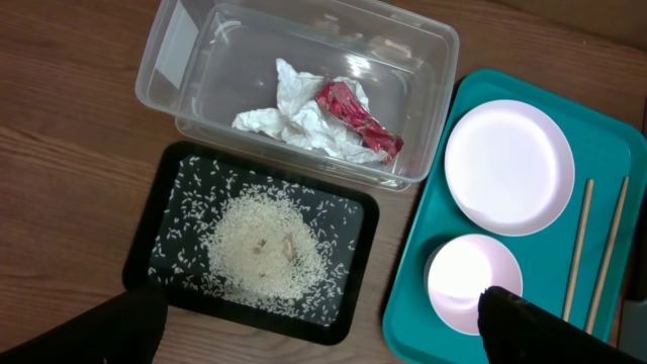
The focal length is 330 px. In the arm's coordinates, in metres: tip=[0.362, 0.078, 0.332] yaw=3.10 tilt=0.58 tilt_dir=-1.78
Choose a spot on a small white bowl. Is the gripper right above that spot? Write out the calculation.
Small white bowl: at (472, 264)
Going straight down, the gripper lands at: (295, 237)
Error right in the image ~ 0.242 m
Error up in the image ~ -0.034 m
Image right, in the arm's axes = (cos(yaw), sin(yaw)) = (cos(3.10), sin(3.10)) = (-0.999, 0.042)
Image up, in the arm's axes = (-sin(yaw), cos(yaw)) = (-0.042, -0.999)
Move = error right * image right + error up * image up = 0.242 * (-0.999, 0.042) + (-0.034) * (-0.042, -0.999) = (-0.240, 0.044) m
New position = tip + move = (0.362, 0.078) + (-0.240, 0.044) = (0.122, 0.122) m
Length of the move = sqrt((-0.240)**2 + 0.044**2) = 0.244 m
Lined up (within 0.02 m)? 0.244 >= 0.02, so no
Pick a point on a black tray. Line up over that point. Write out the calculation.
Black tray: at (185, 298)
Going straight down, the gripper lands at: (295, 237)
Error right in the image ~ -0.134 m
Error up in the image ~ -0.077 m
Image right, in the arm's axes = (cos(yaw), sin(yaw)) = (cos(3.10), sin(3.10)) = (-0.999, 0.042)
Image up, in the arm's axes = (-sin(yaw), cos(yaw)) = (-0.042, -0.999)
Move = error right * image right + error up * image up = -0.134 * (-0.999, 0.042) + (-0.077) * (-0.042, -0.999) = (0.137, 0.071) m
New position = tip + move = (0.362, 0.078) + (0.137, 0.071) = (0.499, 0.149) m
Length of the move = sqrt(0.137**2 + 0.071**2) = 0.154 m
Lined up already (within 0.02 m)? 0.154 >= 0.02, so no
